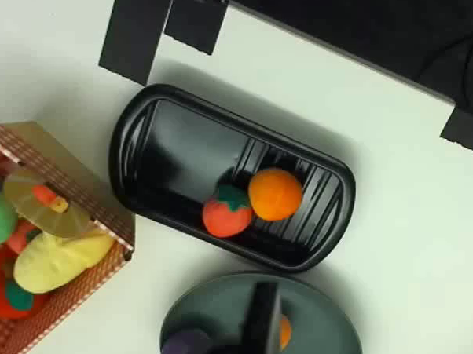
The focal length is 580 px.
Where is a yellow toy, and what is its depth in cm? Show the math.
Pixel: (56, 258)
Opposite edges: (16, 283), (98, 228)
Span in the image = sqrt((98 - 16)**2 + (283 - 228)**2) = 99 px
True span ~ 10.6 cm
Depth = focal length * true span / span in the image = 580 * 10.6 / 99 = 62.1 cm
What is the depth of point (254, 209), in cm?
60.2
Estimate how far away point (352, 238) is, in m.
0.657
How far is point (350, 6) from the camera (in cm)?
128.0
